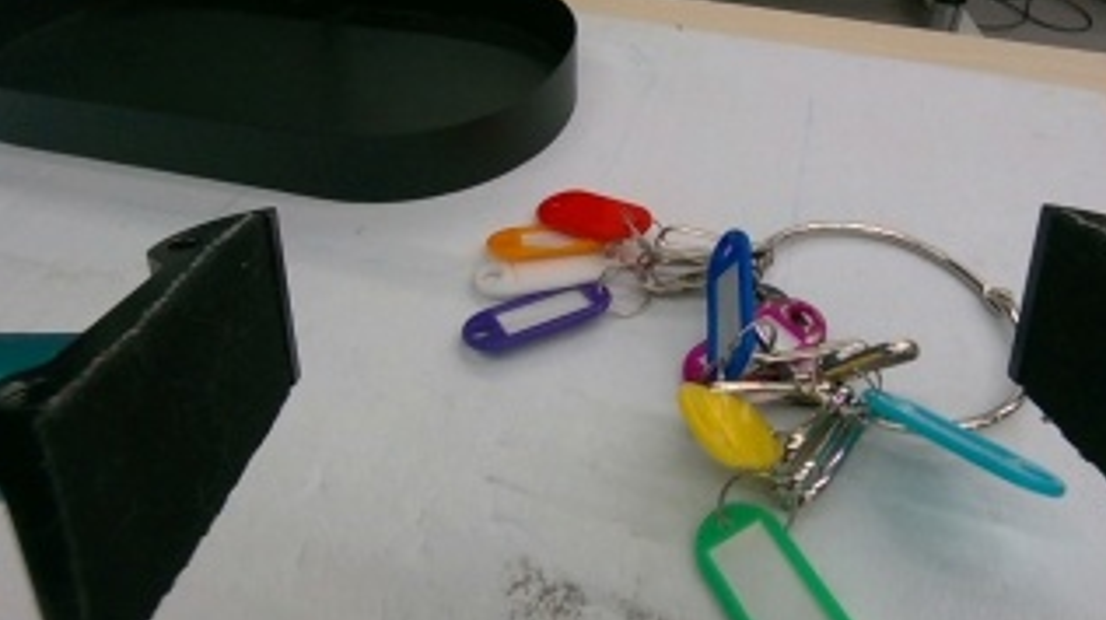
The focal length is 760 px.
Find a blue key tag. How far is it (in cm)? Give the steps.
Position in the image: (537, 317)
Edges: (467, 339), (607, 293)
Span in the image = sqrt((607 - 467)^2 + (339 - 293)^2) = 147 px
Actual span ≈ 4.6 cm
Distance from the camera = focal length * actual span / span in the image = 760 * 4.6 / 147 = 23.8 cm
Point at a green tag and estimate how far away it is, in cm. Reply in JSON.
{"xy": [768, 586], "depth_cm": 17.3}
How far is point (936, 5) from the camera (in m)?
1.185
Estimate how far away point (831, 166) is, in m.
0.298
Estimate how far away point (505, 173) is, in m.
0.294
